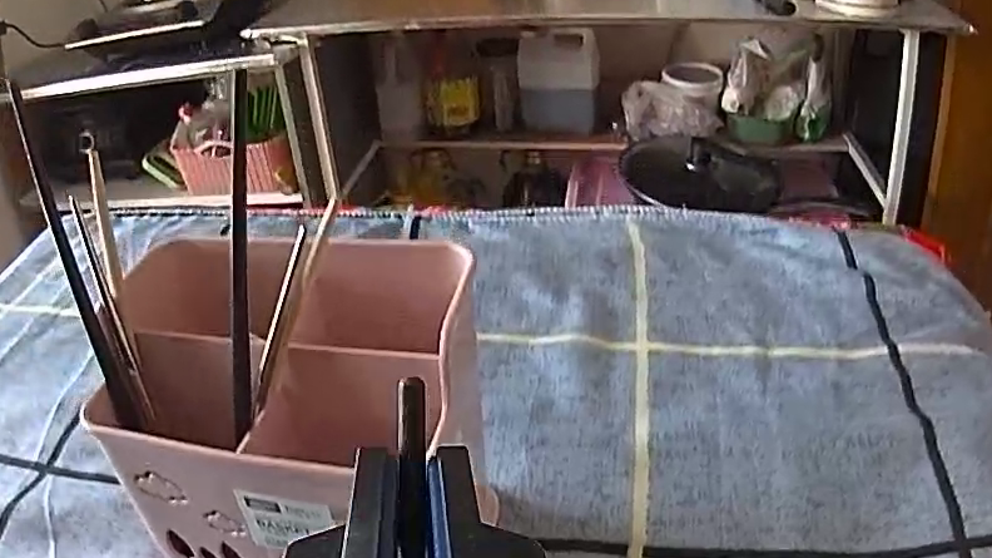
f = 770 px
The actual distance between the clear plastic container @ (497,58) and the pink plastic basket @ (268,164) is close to 51.7 centimetres.
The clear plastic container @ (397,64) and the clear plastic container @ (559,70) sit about 32.6 centimetres from each other.
